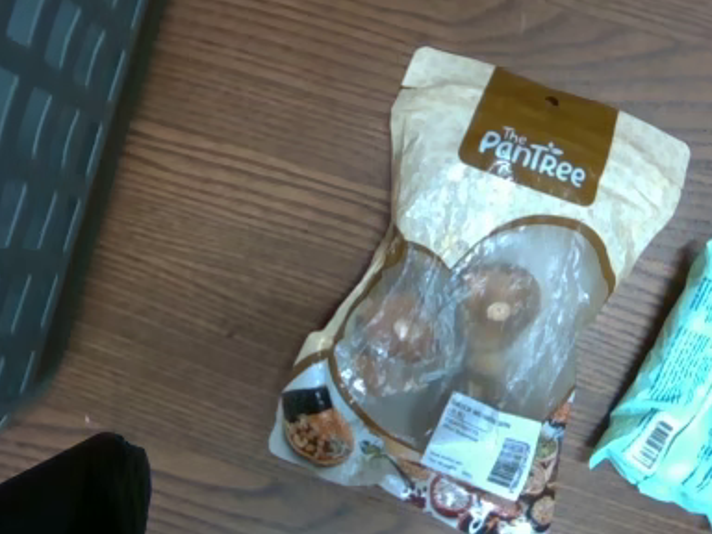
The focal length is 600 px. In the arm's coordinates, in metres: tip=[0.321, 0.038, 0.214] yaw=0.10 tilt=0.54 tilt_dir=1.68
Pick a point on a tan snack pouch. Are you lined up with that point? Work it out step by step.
Tan snack pouch: pixel (423, 406)
Spot straight below the gripper: (426, 362)
Gap right in the image ≈ -0.001 m
Gap up in the image ≈ -0.021 m
Image right, in the arm's axes = (cos(yaw), sin(yaw)) = (cos(0.10), sin(0.10)) = (0.995, 0.100)
Image up, in the arm's axes = (-sin(yaw), cos(yaw)) = (-0.100, 0.995)
Move = gap right * image right + gap up * image up = -0.001 * (0.995, 0.100) + (-0.021) * (-0.100, 0.995) = (0.001, -0.021) m
Goal = tip + move = (0.321, 0.038) + (0.001, -0.021) = (0.322, 0.017) m
Length of the move = sqrt(0.001^2 + (-0.021)^2) = 0.021 m
Lined up (within 0.02 m)? 0.021 >= 0.02, so no
